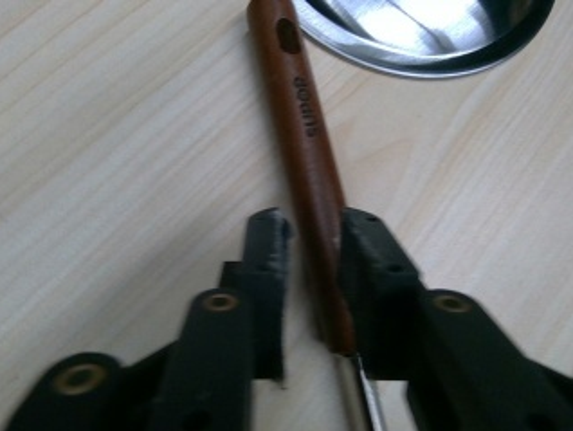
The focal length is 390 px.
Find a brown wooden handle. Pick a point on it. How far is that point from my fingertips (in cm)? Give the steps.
Where the fingertips would meet: at (311, 242), depth ~ 11.4 cm
Brown wooden handle: at (272, 22), depth ~ 13.9 cm
Ahead = object depth - fingertip depth = 13.9 - 11.4 = 2.5 cm
Right of the fingertips ~ -1.1 cm
Down from the fingertips ~ -7.7 cm
Straight-line distance = sqrt(ahead**2 + right**2 + down**2) = sqrt(2.5**2 + (-1.1)**2 + (-7.7)**2) = 8.2 cm
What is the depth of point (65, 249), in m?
0.128
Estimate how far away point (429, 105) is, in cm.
15.7
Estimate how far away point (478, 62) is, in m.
0.162
